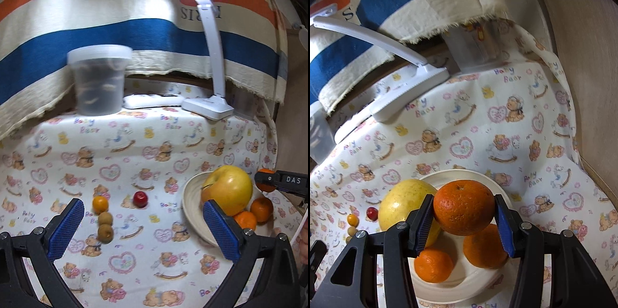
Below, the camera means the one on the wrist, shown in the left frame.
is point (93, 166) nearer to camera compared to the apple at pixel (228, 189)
No.

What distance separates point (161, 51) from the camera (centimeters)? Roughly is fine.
21 centimeters.

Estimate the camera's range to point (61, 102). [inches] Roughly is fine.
8 inches.

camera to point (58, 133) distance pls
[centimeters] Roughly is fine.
18 centimeters.

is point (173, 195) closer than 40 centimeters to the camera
Yes.

